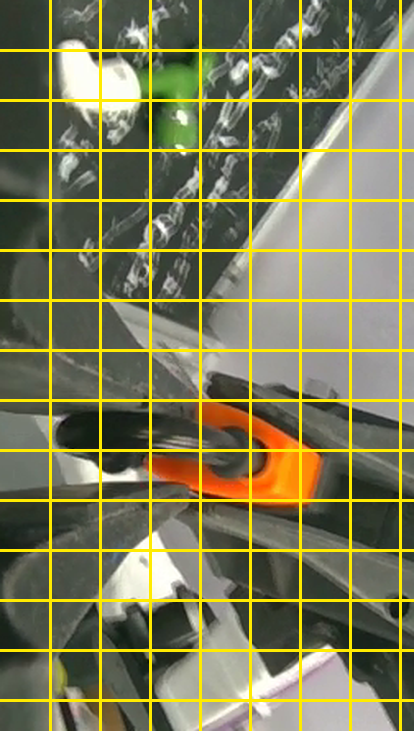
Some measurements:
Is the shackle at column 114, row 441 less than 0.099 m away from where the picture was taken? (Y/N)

N

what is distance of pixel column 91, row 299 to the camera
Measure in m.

approx. 0.093 m

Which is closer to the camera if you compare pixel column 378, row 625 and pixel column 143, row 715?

pixel column 378, row 625

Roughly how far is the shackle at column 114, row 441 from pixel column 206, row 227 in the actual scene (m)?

approx. 0.687 m

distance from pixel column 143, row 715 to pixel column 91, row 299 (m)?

approx. 0.502 m

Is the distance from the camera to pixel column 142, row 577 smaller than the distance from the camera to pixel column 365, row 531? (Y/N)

N

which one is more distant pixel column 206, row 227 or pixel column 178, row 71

pixel column 206, row 227

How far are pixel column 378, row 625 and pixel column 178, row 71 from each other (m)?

approx. 0.543 m

